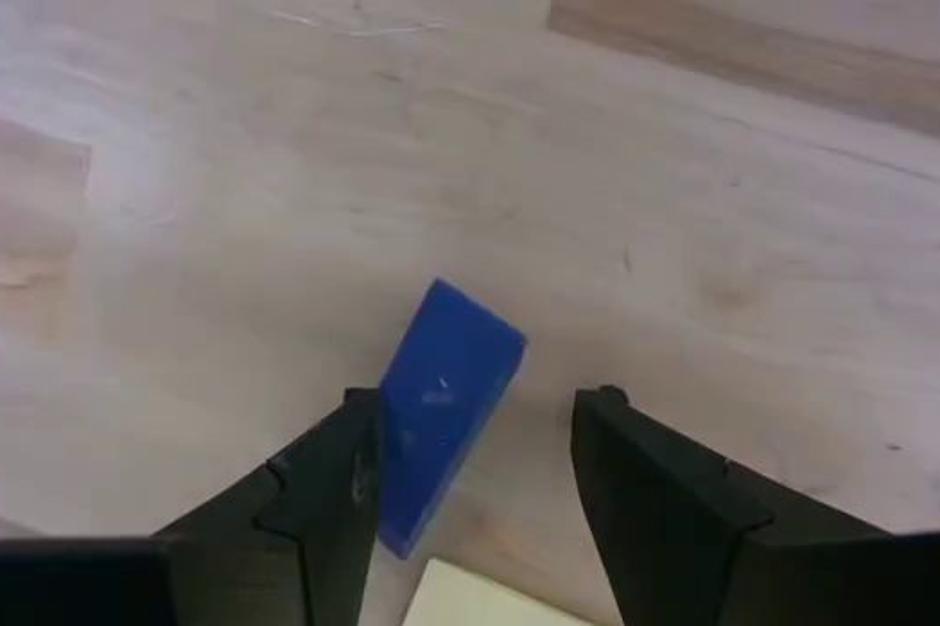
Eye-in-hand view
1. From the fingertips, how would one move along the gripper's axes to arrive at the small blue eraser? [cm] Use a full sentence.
For the tool tip to get to the small blue eraser, move it 0.8 centimetres to the left, 0.5 centimetres up and 0.3 centimetres back.
